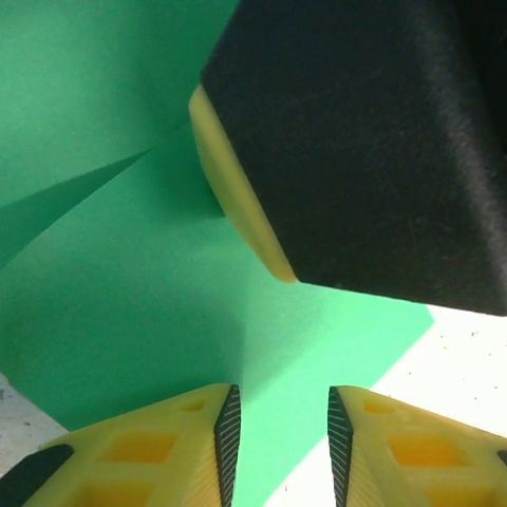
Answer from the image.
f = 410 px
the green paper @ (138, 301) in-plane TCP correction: Left: 4 centimeters, up: 2 centimeters
